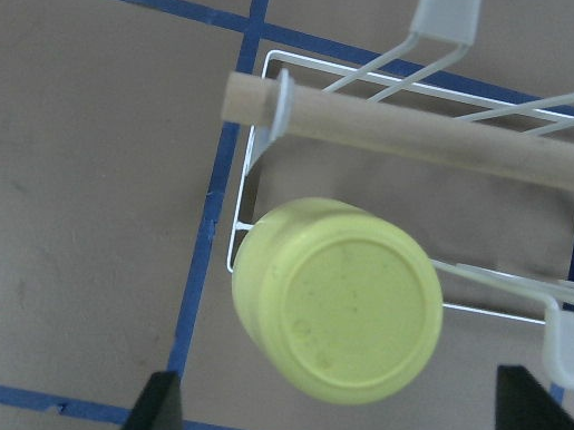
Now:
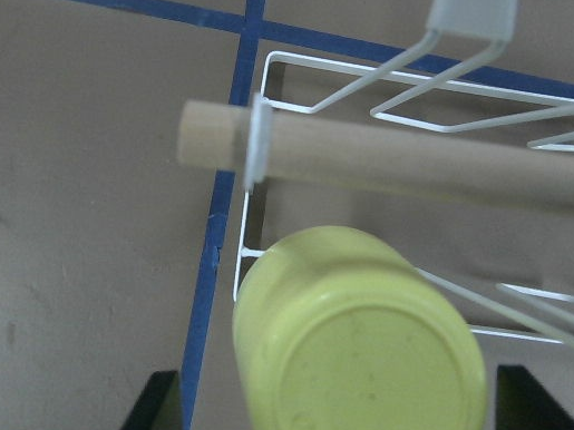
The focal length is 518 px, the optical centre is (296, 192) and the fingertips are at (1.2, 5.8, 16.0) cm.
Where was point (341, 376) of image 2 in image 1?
[332, 292]
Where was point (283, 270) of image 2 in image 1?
[285, 220]
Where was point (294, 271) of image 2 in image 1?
[295, 219]
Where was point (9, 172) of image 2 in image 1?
[28, 144]
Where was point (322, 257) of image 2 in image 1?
[317, 210]
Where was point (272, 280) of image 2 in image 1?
[275, 228]
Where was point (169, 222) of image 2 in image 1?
[172, 197]
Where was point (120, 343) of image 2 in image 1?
[121, 304]
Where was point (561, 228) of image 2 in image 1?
[514, 220]
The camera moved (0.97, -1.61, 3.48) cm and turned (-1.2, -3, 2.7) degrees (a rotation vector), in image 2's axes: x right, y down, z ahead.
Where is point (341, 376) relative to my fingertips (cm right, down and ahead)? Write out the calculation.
In image 1: (332, 292)
Lens distortion: small
Corrected for the turn = (332, 292) rotated by (1.2, 3, -2.7) degrees = (364, 279)
Disparity in y = 279 - 376 = -97 px
Pixels from centre = 279 - 192 = 87 px
Depth = (focal length * move down - pixels from centre * move ahead) / disparity = (518 * (-1.61) - 87 * 3.48) / (-97) = (-833.98 - 302.76) / (-97) = -1136.74 / (-97) = 11.7 cm
Right of the camera = (x - centre x) * depth / focal length = (341 - 296) * 11.7 / 518 = 1.0 cm
Down from the camera = (y - centre y) * depth / focal length = (376 - 192) * 11.7 / 518 = 4.2 cm
Offset = (right, down, depth) - fingertips = (1.0, 4.2, 11.7) - (1.2, 5.8, 16.0) = (-0.2, -1.6, -4.3) cm
Between the fingers? no
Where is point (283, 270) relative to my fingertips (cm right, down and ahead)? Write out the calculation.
In image 1: (285, 220)
Lens distortion: small
Corrected for the turn = (285, 220) rotated by (1.2, 3, -2.7) degrees = (313, 209)
Disparity in y = 209 - 270 = -61 px
Pixels from centre = 209 - 192 = 17 px
Depth = (focal length * move down - pixels from centre * move ahead) / disparity = (518 * (-1.61) - 17 * 3.48) / (-61) = (-833.98 - 59.16) / (-61) = -893.14 / (-61) = 14.6 cm
Right of the camera = (x - centre x) * depth / focal length = (283 - 296) * 14.6 / 518 = -0.4 cm
Down from the camera = (y - centre y) * depth / focal length = (270 - 192) * 14.6 / 518 = 2.2 cm
Offset = (right, down, depth) - fingertips = (-0.4, 2.2, 14.6) - (1.2, 5.8, 16.0) = (-1.6, -3.6, -1.4) cm
Between the fingers? no
